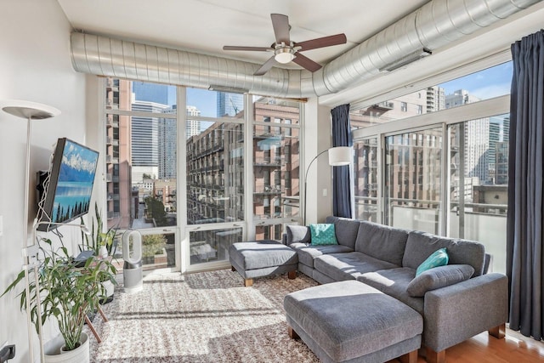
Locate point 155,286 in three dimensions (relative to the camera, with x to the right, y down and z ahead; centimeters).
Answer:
(-157, 142, 380)

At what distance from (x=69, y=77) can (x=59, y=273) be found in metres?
2.21

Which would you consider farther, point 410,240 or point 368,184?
point 368,184

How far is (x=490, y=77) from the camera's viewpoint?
118 inches

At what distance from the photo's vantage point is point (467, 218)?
326 centimetres

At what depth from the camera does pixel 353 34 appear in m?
3.44

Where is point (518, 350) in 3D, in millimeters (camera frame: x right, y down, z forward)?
(2079, 1424, 2365)

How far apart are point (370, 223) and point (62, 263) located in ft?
11.6

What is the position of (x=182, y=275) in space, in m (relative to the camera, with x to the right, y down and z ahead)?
(-1.36, 1.42, 4.27)

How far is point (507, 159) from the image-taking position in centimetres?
288

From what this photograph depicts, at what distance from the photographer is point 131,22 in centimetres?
322

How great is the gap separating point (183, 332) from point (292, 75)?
11.8 feet

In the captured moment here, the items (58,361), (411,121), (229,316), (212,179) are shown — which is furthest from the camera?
(212,179)

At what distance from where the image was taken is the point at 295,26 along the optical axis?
10.8ft

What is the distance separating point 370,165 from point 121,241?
4.06m

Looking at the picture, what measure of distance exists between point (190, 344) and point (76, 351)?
86cm

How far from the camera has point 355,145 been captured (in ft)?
16.1

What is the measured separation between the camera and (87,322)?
248 cm

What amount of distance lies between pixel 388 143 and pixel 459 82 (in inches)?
50.3

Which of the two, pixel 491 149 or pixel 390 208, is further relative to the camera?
pixel 390 208

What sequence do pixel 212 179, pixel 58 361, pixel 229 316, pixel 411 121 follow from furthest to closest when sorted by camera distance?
1. pixel 212 179
2. pixel 411 121
3. pixel 229 316
4. pixel 58 361

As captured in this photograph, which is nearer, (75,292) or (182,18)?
(75,292)

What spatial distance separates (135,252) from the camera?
12.7 feet
